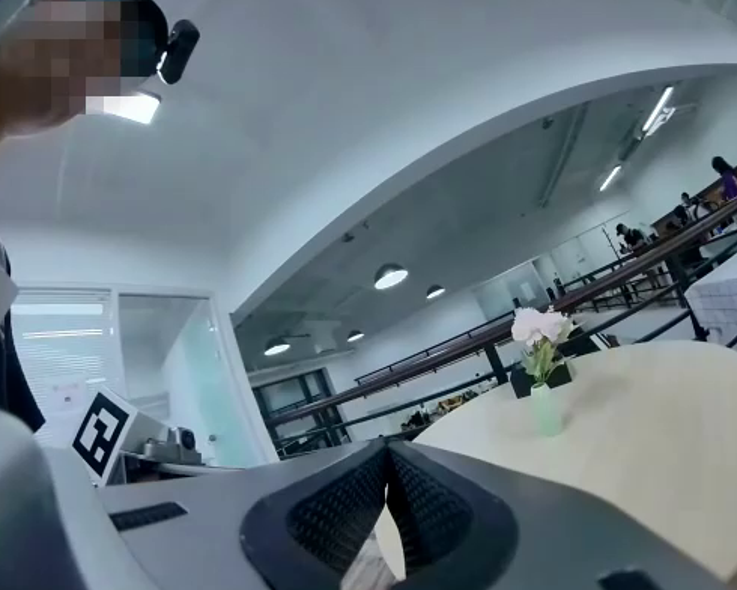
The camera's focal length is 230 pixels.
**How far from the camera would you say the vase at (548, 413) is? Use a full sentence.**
In camera coordinates, the vase at (548, 413) has a depth of 0.37 m.

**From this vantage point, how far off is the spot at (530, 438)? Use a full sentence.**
Looking through the camera, the spot at (530, 438) is about 0.40 m away.

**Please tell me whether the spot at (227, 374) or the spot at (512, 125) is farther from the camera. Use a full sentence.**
For the spot at (227, 374) versus the spot at (512, 125), the deeper object is the spot at (227, 374).

